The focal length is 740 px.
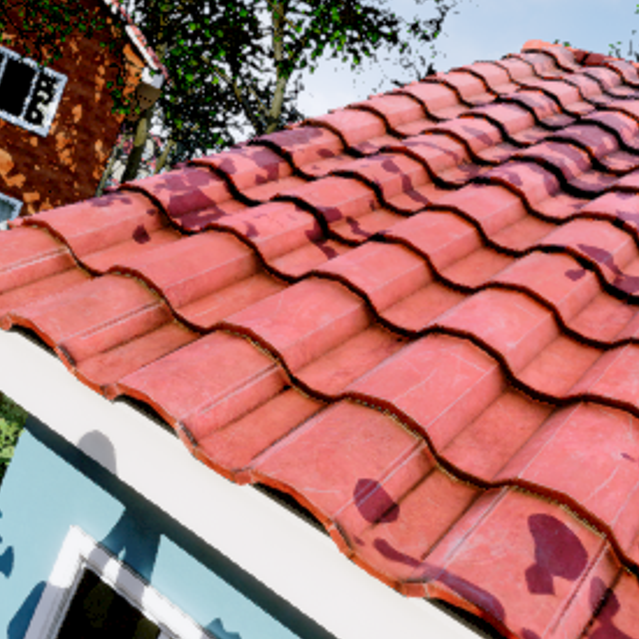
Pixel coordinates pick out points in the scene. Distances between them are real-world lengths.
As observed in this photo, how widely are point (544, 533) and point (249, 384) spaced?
38.1 inches

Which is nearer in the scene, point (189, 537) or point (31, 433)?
point (189, 537)

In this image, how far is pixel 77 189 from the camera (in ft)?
57.1

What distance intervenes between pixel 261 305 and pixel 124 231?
0.85 m

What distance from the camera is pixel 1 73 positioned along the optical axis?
54.0ft

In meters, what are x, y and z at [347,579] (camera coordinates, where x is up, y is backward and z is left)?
(-0.70, -1.96, -0.07)

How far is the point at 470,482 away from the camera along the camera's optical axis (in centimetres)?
226

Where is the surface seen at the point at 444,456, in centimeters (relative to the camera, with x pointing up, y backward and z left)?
(-42, -229, -36)

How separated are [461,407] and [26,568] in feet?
7.05

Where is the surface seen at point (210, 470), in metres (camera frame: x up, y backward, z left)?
(-0.46, -2.17, 0.33)

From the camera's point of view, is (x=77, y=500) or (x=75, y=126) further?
(x=75, y=126)

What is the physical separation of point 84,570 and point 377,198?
90.2 inches

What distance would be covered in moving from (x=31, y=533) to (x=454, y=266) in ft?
7.44

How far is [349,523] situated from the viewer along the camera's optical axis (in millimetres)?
1953

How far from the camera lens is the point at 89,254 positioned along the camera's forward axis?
303 centimetres

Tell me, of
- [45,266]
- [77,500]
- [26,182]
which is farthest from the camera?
[26,182]

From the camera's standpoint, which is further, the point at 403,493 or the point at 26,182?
the point at 26,182

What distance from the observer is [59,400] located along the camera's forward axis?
244cm

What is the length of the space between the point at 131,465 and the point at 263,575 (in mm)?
565

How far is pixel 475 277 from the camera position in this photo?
3342 mm

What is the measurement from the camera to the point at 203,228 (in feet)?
10.8

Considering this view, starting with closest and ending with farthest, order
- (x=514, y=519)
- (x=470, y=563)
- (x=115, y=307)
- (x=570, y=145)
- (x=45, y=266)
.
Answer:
(x=470, y=563) < (x=514, y=519) < (x=115, y=307) < (x=45, y=266) < (x=570, y=145)

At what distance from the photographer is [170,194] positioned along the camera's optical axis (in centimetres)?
346
